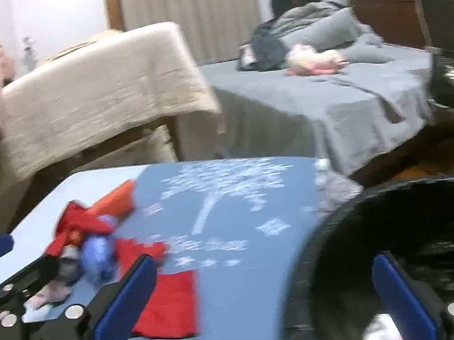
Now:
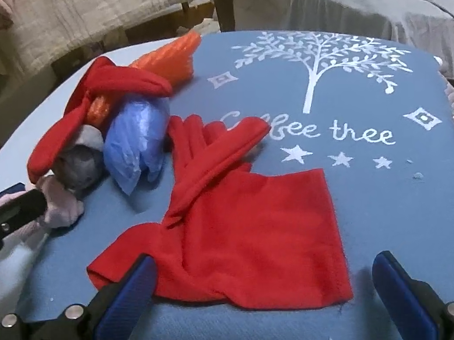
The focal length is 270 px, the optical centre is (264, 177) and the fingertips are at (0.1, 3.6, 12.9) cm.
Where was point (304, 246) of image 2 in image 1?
[179, 309]
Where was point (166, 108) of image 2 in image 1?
[114, 235]
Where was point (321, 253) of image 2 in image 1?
[186, 313]
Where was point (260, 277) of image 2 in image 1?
[158, 323]
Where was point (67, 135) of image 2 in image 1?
[58, 251]
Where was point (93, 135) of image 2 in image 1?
[73, 251]
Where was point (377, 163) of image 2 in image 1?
[230, 263]
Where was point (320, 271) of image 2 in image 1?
[183, 320]
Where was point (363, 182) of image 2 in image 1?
[220, 275]
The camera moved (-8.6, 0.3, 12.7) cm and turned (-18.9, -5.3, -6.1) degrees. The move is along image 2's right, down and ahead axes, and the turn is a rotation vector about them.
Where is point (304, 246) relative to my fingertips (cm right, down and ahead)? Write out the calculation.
In image 1: (179, 309)
Lens distortion: too large to triangulate
Estimated depth ≈ 12.6 cm
Right of the camera = (x - centre x) * depth / focal length = (304 - 264) * 12.6 / 270 = 1.9 cm
Down from the camera = (y - centre y) * depth / focal length = (246 - 177) * 12.6 / 270 = 3.2 cm
Offset = (right, down, depth) - fingertips = (1.9, 3.2, 12.6) - (0.1, 3.6, 12.9) = (1.8, -0.4, -0.3) cm
If I closed now, would that point be between the fingertips? yes
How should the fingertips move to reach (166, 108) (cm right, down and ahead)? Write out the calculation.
In image 1: (114, 235)
Lens distortion: too large to triangulate
Estimated depth ≈ 17.3 cm
Right of the camera ≈ -6.7 cm
Down from the camera ≈ -4.8 cm
Offset = (right, down, depth) - fingertips = (-6.7, -4.8, 17.3) - (0.1, 3.6, 12.9) = (-6.8, -8.4, 4.4) cm
If I closed now, would that point be between the fingertips? no
